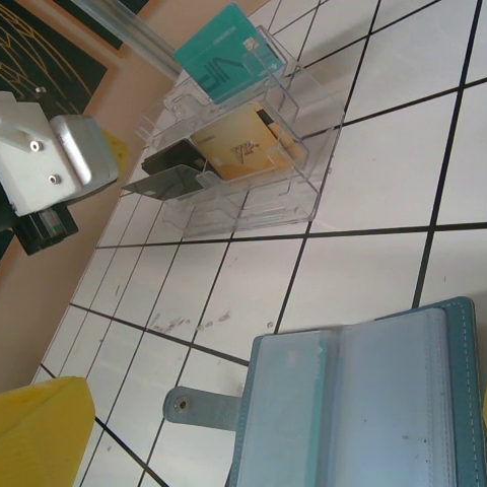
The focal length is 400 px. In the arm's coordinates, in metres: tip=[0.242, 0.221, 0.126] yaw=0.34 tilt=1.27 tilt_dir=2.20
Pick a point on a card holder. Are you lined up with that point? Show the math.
Card holder: at (360, 407)
Where the gripper would land if lowered vertically: (468, 458)
Error right in the image: about -0.046 m
Error up in the image: about 0.030 m
Image right, in the arm's axes = (cos(yaw), sin(yaw)) = (cos(0.34), sin(0.34)) = (0.943, 0.333)
Image up, in the arm's axes = (-sin(yaw), cos(yaw)) = (-0.333, 0.943)
Move = error right * image right + error up * image up = -0.046 * (0.943, 0.333) + 0.030 * (-0.333, 0.943) = (-0.053, 0.013) m
Goal = tip + move = (0.242, 0.221) + (-0.053, 0.013) = (0.189, 0.234) m
Distance to move = sqrt((-0.053)^2 + 0.013^2) = 0.055 m
Lined up (within 0.02 m)? 0.055 >= 0.02, so no
